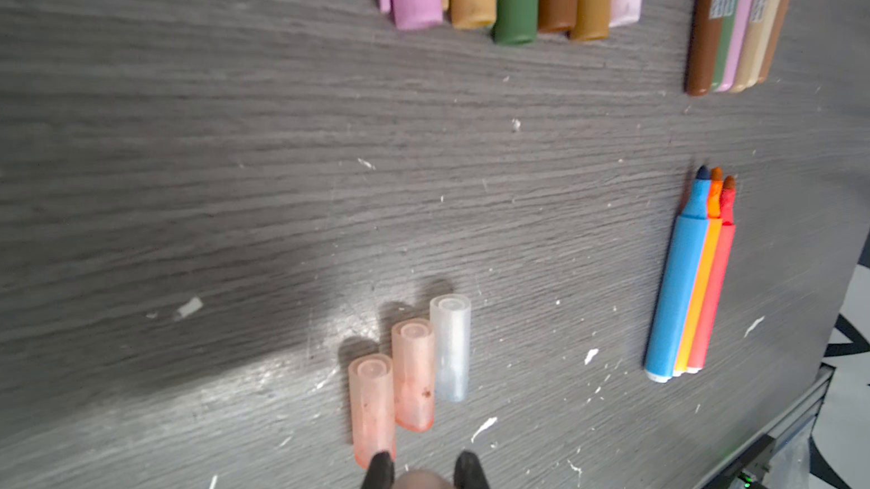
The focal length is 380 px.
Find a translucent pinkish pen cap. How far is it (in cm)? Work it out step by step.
Location: (371, 391)
Edges: (351, 412), (395, 409)
Apparent span = √((395 - 351)² + (412 - 409)²) = 44 px
Real span ≈ 1.5 cm
Distance from the camera = focal length × real span / apparent span = 380 × 1.5 / 44 = 13.0 cm
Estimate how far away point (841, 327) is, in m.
0.53
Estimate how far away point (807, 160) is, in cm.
29.6
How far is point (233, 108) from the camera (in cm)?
9.4
